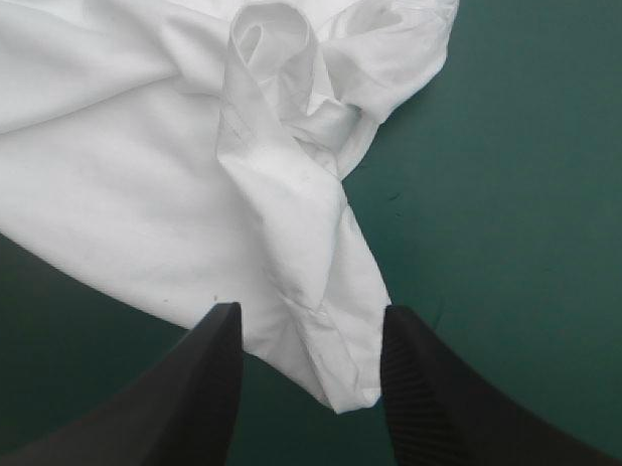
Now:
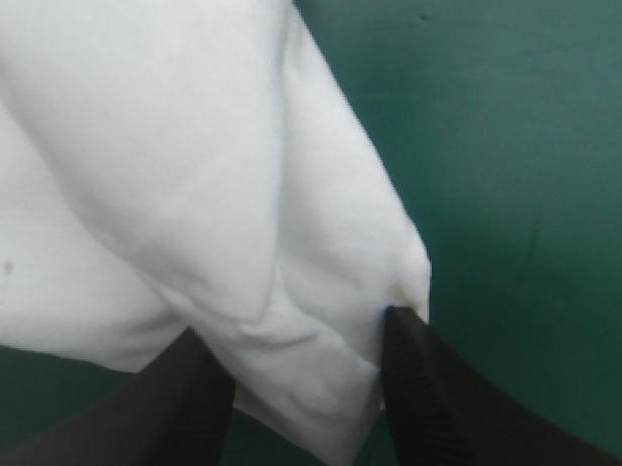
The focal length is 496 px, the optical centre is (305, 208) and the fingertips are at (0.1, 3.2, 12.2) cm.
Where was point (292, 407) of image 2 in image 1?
[319, 361]
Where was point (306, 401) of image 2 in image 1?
[325, 361]
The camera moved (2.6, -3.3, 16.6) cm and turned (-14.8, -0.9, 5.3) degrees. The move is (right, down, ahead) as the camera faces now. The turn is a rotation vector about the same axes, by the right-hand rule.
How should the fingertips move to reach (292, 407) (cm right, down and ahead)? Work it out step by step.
In image 1: (319, 361)
Lens distortion: small
Without the rotation = (319, 361) rotated by (14.8, 0.9, -5.3) degrees = (334, 226)
Parallax in y = 226 - 407 = -181 px
Pixels from centre = 226 - 208 = 18 px
Depth = (focal length * move down - pixels from centre * move ahead) / parallax = (496 * (-3.3) - 18 * 16.6) / (-181) = (-1636.8 - 298.8) / (-181) = -1935.6 / (-181) = 10.7 cm
Right of the camera = (x - centre x) * depth / focal length = (292 - 305) * 10.7 / 496 = -0.3 cm
Down from the camera = (y - centre y) * depth / focal length = (407 - 208) * 10.7 / 496 = 4.3 cm
Offset = (right, down, depth) - fingertips = (-0.3, 4.3, 10.7) - (0.1, 3.2, 12.2) = (-0.4, 1.1, -1.5) cm
Is that point where the fingertips would close? yes
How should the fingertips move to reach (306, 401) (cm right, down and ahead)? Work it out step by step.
In image 1: (325, 361)
Lens distortion: small
Without the rotation = (325, 361) rotated by (14.8, 0.9, -5.3) degrees = (339, 226)
Parallax in y = 226 - 401 = -175 px
Pixels from centre = 226 - 208 = 18 px
Depth = (focal length * move down - pixels from centre * move ahead) / parallax = (496 * (-3.3) - 18 * 16.6) / (-175) = (-1636.8 - 298.8) / (-175) = -1935.6 / (-175) = 11.1 cm
Right of the camera = (x - centre x) * depth / focal length = (306 - 305) * 11.1 / 496 = 0.0 cm
Down from the camera = (y - centre y) * depth / focal length = (401 - 208) * 11.1 / 496 = 4.3 cm
Offset = (right, down, depth) - fingertips = (0.0, 4.3, 11.1) - (0.1, 3.2, 12.2) = (-0.1, 1.1, -1.1) cm
Is that point where the fingertips would close? yes
